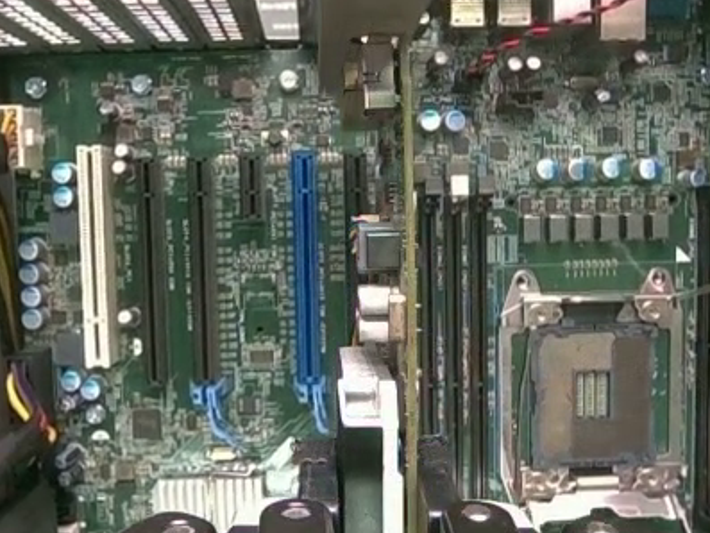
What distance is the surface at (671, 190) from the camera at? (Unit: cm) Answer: 28.8 centimeters
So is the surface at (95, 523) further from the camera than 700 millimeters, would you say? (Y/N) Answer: N
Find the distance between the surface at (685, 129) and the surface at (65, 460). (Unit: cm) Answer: 28.1 centimeters
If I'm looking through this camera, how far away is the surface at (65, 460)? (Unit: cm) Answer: 27.4 centimeters
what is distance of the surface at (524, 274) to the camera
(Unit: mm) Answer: 287 millimeters
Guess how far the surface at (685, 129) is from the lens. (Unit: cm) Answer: 28.7 centimeters
